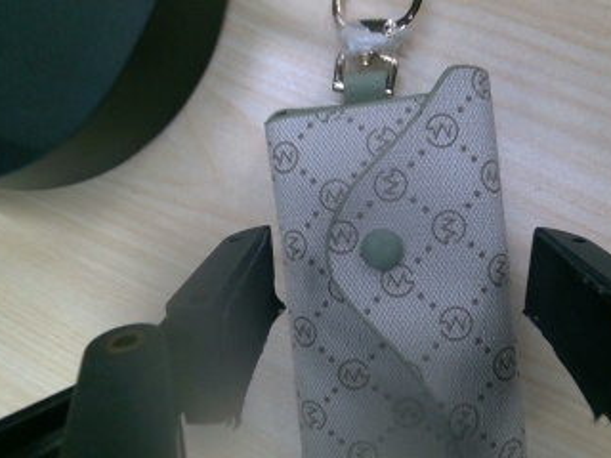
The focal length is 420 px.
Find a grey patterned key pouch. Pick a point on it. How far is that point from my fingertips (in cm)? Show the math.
Where the fingertips would meet: pixel (396, 260), depth ~ 11.2 cm
Grey patterned key pouch: pixel (386, 166), depth ~ 10.1 cm
Forward = object depth - fingertip depth = 10.1 - 11.2 = -1.1 cm
Right of the fingertips ~ -0.3 cm
Down from the fingertips ~ -2.4 cm
Straight-line distance = sqrt(forward**2 + right**2 + down**2) = sqrt((-1.1)**2 + (-0.3)**2 + (-2.4)**2) = 2.7 cm
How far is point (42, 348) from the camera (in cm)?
14.5
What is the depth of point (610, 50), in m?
0.120
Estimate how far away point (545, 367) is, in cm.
12.6
